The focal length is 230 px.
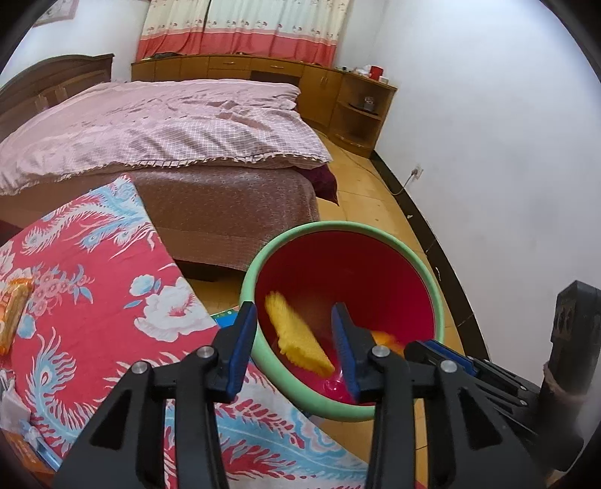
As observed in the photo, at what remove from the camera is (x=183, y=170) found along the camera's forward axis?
503 millimetres

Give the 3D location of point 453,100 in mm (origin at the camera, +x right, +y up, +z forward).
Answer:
(954, 908, 958)

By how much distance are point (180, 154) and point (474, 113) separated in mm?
1389

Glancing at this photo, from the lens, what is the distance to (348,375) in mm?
78

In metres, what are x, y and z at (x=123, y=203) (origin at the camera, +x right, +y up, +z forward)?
(-0.228, 0.059, 0.235)

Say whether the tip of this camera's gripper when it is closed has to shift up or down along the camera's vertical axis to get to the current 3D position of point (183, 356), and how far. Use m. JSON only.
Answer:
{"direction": "down", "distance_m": 0.042}

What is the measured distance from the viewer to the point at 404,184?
5.013ft

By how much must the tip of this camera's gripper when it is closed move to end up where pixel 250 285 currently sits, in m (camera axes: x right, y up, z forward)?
(-0.044, 0.001, 0.081)

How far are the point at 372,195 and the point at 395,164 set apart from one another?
39.0cm

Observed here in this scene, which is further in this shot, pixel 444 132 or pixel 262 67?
pixel 262 67

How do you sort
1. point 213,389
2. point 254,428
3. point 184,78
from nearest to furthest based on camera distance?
point 213,389, point 254,428, point 184,78

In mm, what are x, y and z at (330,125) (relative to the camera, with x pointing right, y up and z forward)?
(352, 1341, 2243)

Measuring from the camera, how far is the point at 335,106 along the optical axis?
2.125m

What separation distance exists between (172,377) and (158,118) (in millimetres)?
892

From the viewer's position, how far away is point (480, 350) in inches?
28.23

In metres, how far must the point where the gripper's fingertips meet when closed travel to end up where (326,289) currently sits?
0.244

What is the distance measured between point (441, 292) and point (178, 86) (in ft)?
7.121

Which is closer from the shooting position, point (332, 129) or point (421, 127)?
point (421, 127)

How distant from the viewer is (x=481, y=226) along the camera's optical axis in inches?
33.01

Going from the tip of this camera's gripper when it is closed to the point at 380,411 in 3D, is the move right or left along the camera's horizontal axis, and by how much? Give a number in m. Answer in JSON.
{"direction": "right", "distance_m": 0.025}

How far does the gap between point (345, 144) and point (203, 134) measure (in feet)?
6.293

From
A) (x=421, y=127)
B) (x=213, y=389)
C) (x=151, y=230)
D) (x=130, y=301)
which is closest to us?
(x=213, y=389)

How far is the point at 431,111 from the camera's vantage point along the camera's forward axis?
46.24 inches

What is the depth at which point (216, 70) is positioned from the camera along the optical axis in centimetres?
198.5

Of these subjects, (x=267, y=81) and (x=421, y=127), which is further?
(x=267, y=81)

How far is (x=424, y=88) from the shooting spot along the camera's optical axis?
3.964 feet

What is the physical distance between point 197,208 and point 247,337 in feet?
1.743
